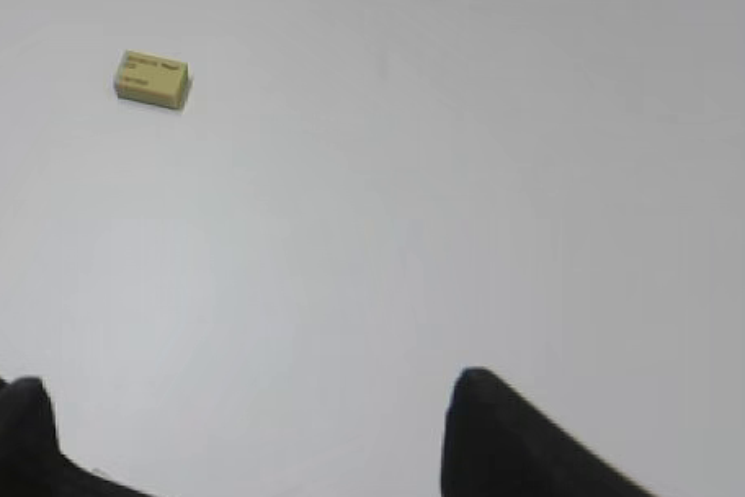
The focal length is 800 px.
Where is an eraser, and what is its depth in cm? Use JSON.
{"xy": [149, 77], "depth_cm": 38.4}
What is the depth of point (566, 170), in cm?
37.5
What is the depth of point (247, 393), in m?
0.33
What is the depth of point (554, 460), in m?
0.09
